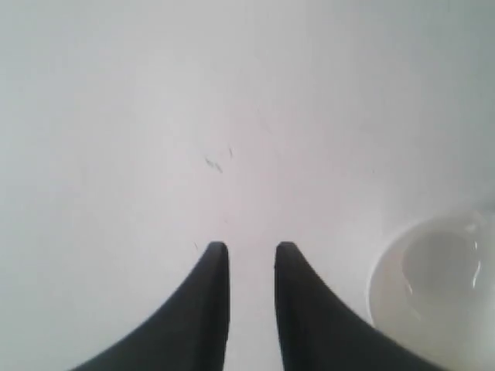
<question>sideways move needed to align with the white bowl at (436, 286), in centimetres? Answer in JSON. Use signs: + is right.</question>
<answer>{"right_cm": 13.9}</answer>
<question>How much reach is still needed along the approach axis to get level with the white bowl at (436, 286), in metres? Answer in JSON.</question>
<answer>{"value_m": 0.134}</answer>
